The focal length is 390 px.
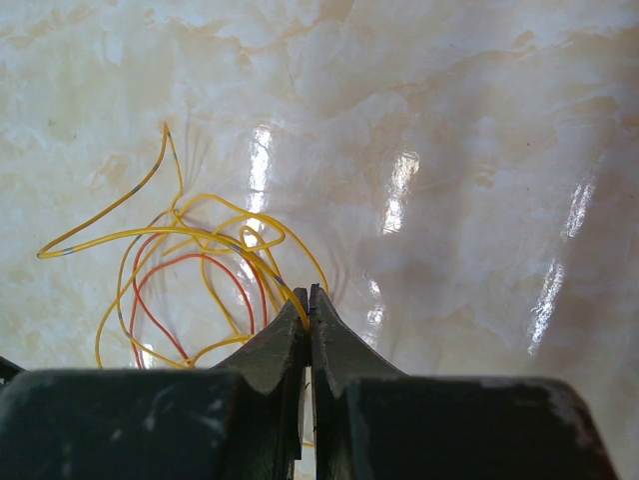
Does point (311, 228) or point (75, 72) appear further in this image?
point (75, 72)

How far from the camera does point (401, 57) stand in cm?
16.4

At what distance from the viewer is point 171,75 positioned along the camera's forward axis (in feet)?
0.685

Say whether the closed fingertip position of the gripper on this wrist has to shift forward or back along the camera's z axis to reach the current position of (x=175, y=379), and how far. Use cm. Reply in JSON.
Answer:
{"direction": "back", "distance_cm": 11.5}

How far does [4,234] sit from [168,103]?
7.29 inches

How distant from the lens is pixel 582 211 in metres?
0.149

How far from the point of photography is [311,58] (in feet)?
0.586

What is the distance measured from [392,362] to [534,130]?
0.390 feet

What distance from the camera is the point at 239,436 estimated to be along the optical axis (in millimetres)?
32

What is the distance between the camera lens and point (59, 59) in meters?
0.238

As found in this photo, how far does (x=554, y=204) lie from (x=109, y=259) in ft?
0.821

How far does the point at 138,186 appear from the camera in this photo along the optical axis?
231 mm

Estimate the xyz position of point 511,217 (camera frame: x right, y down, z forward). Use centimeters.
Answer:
(7.8, -1.1, 15.9)

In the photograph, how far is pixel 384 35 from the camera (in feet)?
0.540

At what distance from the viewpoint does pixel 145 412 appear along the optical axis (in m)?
0.031

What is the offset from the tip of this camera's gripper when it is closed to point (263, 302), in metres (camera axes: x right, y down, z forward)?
(-0.027, 0.012, 0.062)

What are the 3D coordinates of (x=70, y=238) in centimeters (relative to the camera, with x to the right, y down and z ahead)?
(-16.8, -0.3, 26.2)

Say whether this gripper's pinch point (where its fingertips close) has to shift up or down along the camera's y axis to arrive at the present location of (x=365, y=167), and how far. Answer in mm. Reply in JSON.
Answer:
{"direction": "up", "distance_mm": 54}

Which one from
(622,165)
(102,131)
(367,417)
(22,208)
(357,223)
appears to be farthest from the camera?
(22,208)

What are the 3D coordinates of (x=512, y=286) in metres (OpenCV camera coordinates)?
(0.081, 0.018, 0.163)

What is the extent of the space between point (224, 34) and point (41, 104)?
0.476 feet

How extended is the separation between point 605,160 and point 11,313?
1.290 ft

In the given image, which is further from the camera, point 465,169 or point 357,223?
point 357,223

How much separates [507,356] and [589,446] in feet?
0.505

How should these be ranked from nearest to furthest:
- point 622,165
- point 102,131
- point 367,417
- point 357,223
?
point 367,417
point 622,165
point 357,223
point 102,131

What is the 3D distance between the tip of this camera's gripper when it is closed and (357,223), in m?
0.050

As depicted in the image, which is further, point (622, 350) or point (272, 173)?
point (272, 173)
